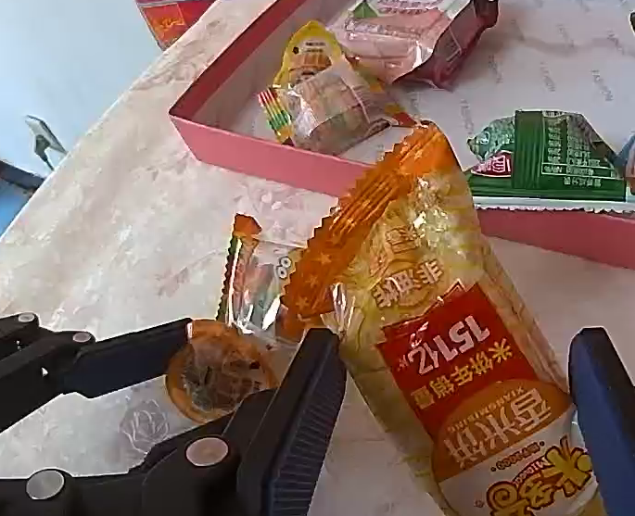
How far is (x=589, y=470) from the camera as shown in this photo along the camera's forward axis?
0.328ft

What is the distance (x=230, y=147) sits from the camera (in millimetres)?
249

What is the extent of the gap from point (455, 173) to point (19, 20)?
805 millimetres

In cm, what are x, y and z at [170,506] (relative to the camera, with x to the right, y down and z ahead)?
(-2.2, 3.4, 7.2)

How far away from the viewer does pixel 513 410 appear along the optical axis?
104 mm

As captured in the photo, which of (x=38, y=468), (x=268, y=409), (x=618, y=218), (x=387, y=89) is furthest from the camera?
(x=387, y=89)

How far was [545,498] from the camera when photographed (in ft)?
0.33

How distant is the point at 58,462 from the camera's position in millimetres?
213

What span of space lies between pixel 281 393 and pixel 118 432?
5.65 inches

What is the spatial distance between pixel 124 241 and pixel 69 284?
0.126 ft

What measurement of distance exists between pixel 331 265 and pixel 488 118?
0.454ft

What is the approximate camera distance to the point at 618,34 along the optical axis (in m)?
0.23

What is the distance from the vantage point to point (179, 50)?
37.5 centimetres

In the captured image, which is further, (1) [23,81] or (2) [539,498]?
(1) [23,81]

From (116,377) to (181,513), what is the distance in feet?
0.43

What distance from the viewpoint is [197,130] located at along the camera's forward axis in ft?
0.83

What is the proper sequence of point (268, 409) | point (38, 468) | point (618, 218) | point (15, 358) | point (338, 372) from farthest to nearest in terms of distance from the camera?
1. point (38, 468)
2. point (15, 358)
3. point (618, 218)
4. point (338, 372)
5. point (268, 409)

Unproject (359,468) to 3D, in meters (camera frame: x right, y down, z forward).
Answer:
(0.010, 0.065, 0.169)

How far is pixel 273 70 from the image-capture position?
1.017ft

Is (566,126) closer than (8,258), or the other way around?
(566,126)

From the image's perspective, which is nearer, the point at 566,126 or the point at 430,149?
the point at 430,149

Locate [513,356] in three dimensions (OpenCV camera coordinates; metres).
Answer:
(0.037, 0.020, 0.105)

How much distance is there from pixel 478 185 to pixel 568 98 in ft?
0.30
